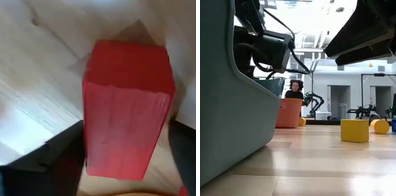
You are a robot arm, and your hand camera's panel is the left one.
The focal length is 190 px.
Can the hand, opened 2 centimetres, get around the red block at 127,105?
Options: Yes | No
No
